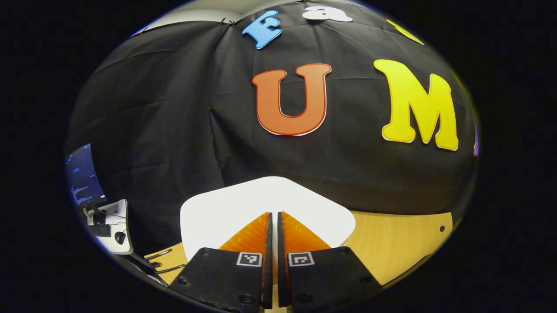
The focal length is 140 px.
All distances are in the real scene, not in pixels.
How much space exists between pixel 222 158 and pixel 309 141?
0.45 meters

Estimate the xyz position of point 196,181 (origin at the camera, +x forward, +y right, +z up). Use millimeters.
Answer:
(623, -420, -126)

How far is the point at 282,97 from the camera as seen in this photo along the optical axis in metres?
0.43

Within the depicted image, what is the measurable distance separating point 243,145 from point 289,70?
38.7 cm

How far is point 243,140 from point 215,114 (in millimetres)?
229

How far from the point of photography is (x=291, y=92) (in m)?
0.41

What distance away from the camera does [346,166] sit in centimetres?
38.3

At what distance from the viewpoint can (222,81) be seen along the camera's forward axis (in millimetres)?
529

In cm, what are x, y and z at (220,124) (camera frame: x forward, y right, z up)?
(60.3, -27.1, 19.0)

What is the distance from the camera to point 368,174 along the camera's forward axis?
1.154 ft

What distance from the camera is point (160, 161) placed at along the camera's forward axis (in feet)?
1.62

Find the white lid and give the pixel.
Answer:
(226, 208)

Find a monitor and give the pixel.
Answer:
[82,178]

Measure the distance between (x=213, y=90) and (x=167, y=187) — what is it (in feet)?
2.00

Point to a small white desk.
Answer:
(116, 226)

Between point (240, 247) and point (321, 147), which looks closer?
point (240, 247)

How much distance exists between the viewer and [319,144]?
1.343ft

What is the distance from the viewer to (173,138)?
1.676 feet

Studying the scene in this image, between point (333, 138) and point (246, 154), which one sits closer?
point (333, 138)

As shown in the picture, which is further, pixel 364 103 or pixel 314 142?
pixel 314 142
